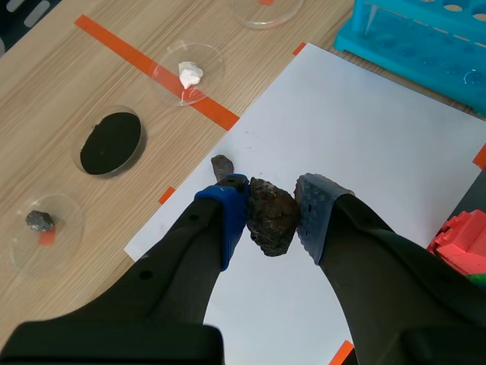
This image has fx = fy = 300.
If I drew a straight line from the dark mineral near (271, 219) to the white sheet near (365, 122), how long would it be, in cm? 19.4 cm.
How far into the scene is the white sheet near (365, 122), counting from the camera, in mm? 285 mm.
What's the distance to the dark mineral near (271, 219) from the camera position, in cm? 13.9 cm.
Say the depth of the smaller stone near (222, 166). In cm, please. 28.0 cm.
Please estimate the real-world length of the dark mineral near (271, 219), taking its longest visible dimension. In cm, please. 3.5 cm.
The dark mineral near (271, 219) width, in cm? 2.5 cm.
